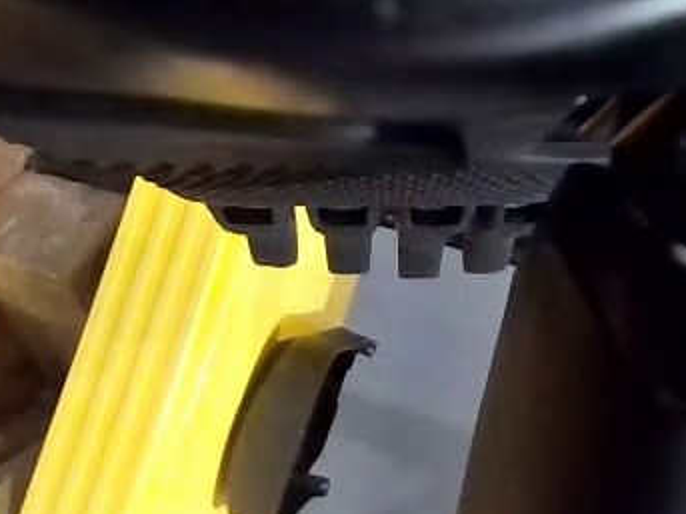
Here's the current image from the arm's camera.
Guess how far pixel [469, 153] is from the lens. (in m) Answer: 0.064 metres
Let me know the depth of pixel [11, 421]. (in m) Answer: 0.508 metres
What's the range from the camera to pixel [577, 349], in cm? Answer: 4.8 centimetres
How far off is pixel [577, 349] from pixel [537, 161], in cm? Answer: 2.6 centimetres
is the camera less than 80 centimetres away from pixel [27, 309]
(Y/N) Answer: Y
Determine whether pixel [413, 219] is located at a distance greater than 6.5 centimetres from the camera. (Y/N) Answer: Y
